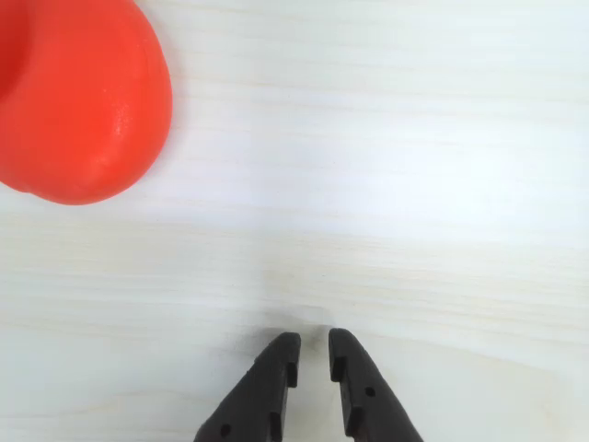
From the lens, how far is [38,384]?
13.5cm

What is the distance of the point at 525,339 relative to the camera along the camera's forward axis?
0.125 m

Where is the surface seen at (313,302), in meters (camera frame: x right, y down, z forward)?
(0.018, 0.024, 0.128)

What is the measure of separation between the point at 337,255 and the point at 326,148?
4.2 cm

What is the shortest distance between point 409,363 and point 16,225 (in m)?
0.169

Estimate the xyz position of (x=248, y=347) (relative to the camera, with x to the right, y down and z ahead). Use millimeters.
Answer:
(-9, 44, 132)

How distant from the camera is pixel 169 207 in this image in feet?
0.422

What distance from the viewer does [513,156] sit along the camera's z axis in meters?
0.121

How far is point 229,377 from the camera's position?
133mm

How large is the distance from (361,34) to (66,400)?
18.9 centimetres

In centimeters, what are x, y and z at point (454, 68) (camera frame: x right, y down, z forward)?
(7.0, -6.6, 12.1)

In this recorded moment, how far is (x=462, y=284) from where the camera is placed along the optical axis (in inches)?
4.87

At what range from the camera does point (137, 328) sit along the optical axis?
0.432 ft

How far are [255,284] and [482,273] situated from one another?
88mm

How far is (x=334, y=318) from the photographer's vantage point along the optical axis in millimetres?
128

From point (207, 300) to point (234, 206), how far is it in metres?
0.040

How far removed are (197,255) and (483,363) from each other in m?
0.121

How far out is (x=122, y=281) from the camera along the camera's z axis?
0.430 feet
